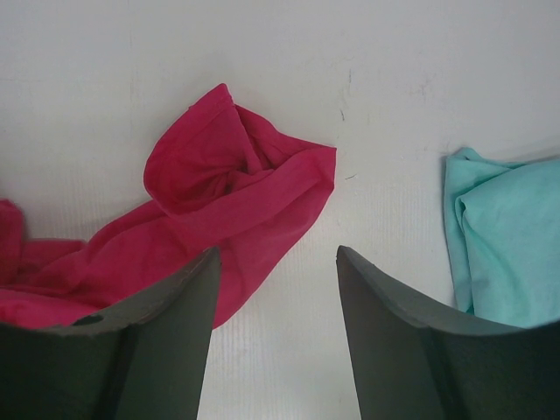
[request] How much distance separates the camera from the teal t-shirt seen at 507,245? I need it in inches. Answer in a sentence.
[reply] The depth is 14.3 in.
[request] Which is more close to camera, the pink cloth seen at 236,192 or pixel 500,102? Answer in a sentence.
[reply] The pink cloth seen at 236,192 is in front.
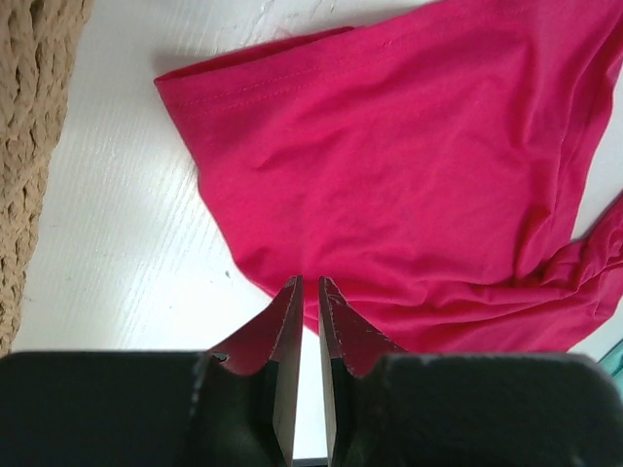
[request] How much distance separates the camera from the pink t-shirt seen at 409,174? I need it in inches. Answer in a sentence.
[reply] The depth is 10.6 in.
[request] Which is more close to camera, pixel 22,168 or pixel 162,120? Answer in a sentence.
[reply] Pixel 22,168 is in front.
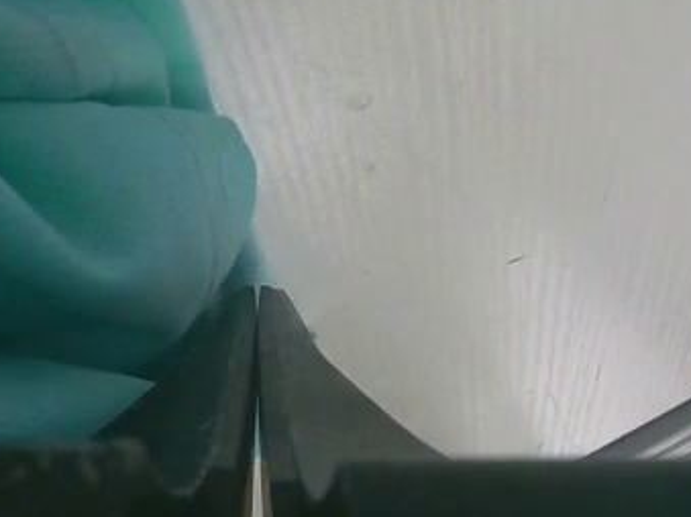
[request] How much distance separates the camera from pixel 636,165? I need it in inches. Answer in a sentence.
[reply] The depth is 8.2 in.
